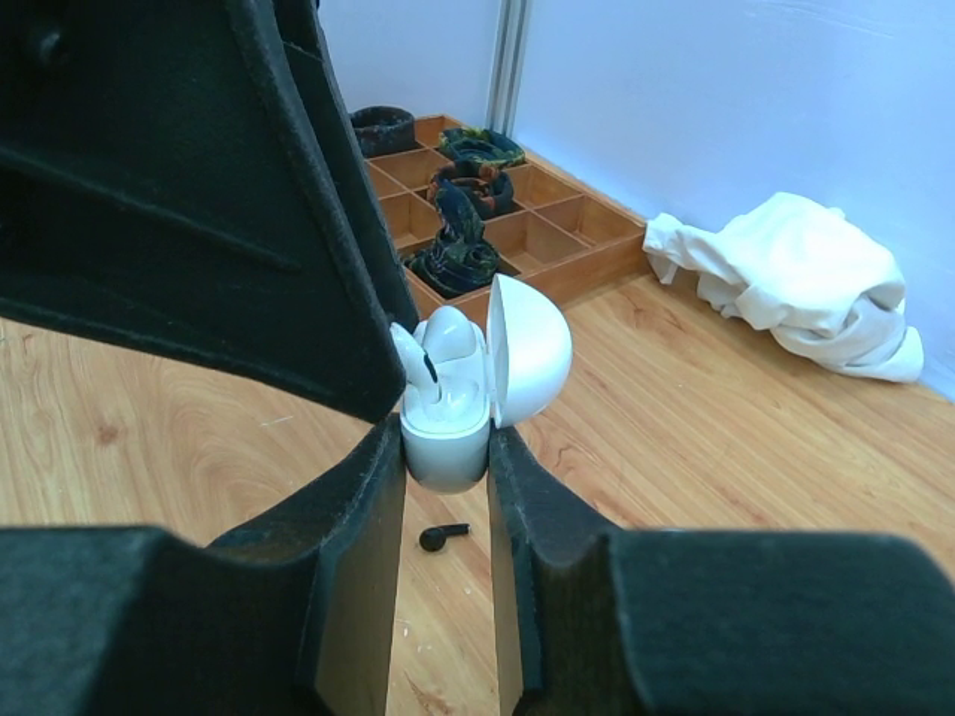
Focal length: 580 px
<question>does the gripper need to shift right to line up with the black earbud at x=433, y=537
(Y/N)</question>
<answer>N</answer>
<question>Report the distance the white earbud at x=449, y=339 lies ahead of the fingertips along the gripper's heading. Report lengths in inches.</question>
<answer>0.5</answer>
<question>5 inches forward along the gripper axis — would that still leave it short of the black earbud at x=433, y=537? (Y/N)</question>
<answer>N</answer>
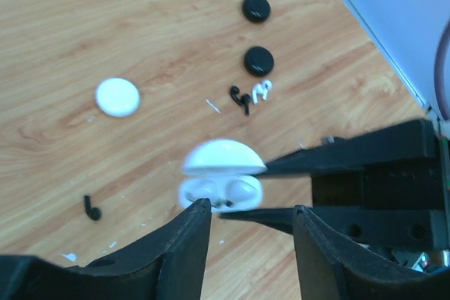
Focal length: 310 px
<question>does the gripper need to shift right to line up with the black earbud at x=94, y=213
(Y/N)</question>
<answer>N</answer>
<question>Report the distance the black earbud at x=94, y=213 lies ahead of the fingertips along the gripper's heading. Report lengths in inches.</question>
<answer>3.5</answer>
